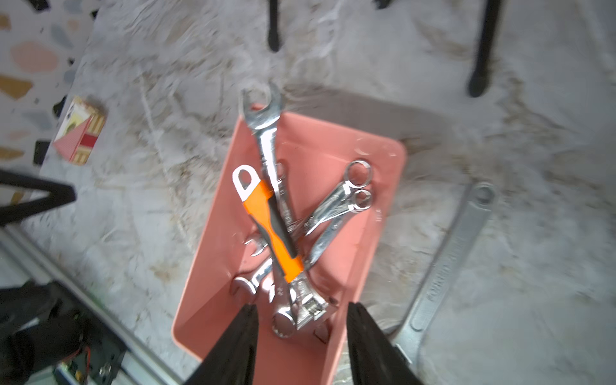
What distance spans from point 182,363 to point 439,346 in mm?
332

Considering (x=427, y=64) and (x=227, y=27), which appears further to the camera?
(x=227, y=27)

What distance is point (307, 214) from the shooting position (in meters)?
0.268

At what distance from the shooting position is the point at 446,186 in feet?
0.763

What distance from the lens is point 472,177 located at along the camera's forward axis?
22.6 centimetres

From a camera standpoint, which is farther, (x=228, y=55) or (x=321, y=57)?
(x=228, y=55)

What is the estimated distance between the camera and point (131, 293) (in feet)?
1.119

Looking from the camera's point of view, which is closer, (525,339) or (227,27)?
(525,339)

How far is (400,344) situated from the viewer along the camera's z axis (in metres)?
0.224

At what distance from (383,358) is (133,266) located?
412 millimetres

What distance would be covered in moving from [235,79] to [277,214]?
0.724 feet

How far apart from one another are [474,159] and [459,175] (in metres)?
0.021

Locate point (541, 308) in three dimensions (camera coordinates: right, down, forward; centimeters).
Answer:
(22.2, 10.1, 20.1)

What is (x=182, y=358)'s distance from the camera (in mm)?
305

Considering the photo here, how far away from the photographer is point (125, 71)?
15.22 inches

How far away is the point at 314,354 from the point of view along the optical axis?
0.230 meters

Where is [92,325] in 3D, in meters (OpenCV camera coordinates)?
(-0.337, 0.200, 0.345)

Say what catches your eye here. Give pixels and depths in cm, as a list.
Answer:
- storage box (213, 253): 23.0 cm
